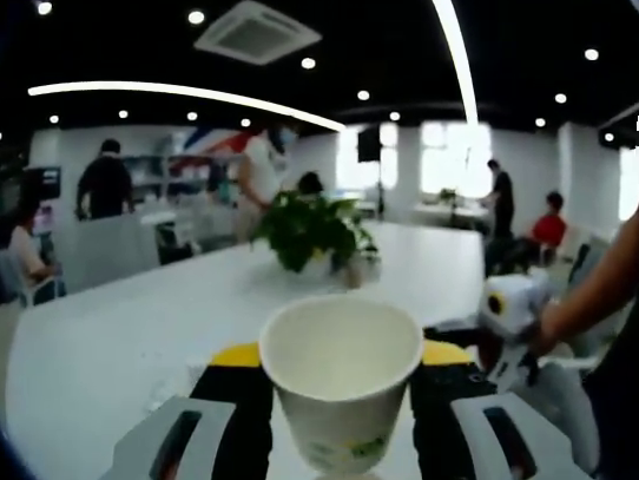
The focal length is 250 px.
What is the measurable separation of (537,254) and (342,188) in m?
4.337

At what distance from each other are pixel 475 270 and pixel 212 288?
40.19 inches

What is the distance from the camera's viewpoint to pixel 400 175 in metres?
5.140

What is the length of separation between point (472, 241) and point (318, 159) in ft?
16.366

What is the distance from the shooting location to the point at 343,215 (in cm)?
79.3

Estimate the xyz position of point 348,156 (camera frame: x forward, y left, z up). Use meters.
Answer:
(5.508, -0.649, 1.912)

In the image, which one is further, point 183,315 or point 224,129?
point 224,129

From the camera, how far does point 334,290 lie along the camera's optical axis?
2.601 feet

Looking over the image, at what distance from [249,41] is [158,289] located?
2287mm

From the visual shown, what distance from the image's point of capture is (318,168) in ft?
19.344

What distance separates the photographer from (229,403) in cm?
6.3

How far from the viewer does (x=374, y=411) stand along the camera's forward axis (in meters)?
0.072

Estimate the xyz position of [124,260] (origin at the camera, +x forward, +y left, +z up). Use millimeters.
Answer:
(853, 857, -89)

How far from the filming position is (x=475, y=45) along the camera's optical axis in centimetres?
188.1

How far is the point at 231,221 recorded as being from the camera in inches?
114.42

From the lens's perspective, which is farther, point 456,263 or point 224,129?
point 224,129
